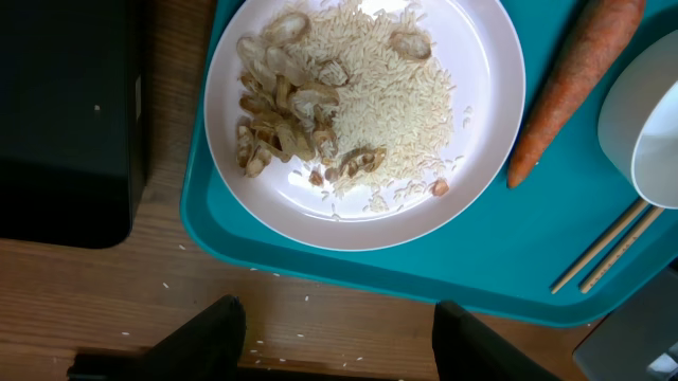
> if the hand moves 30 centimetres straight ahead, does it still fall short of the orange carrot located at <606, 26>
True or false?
False.
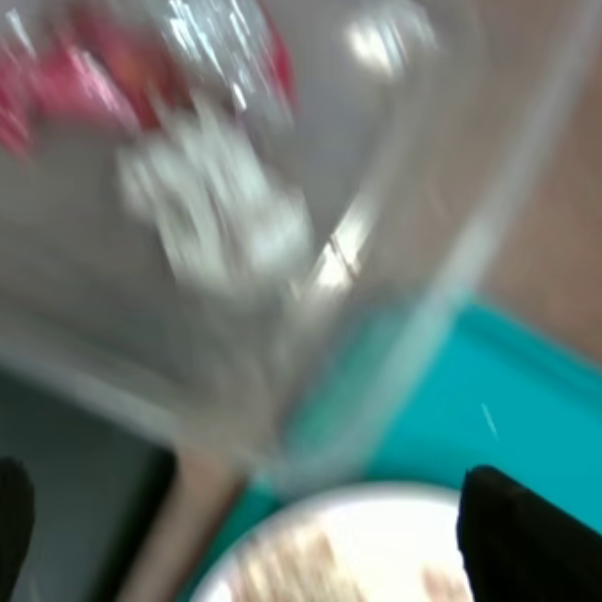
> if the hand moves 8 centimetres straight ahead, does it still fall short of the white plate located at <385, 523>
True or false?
True.
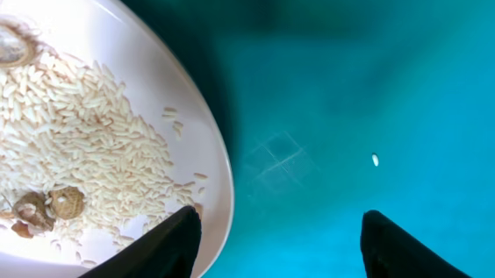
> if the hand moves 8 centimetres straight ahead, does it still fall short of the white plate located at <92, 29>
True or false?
False.
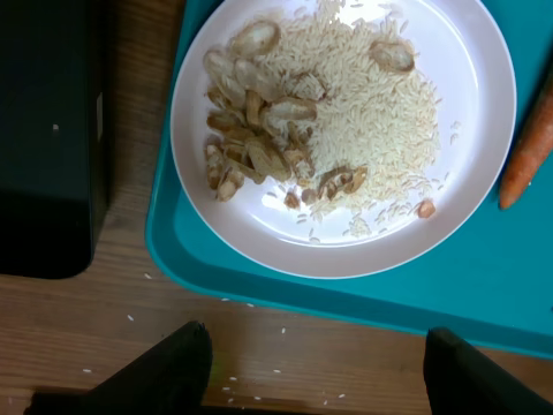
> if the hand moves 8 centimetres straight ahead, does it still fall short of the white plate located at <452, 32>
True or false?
True.
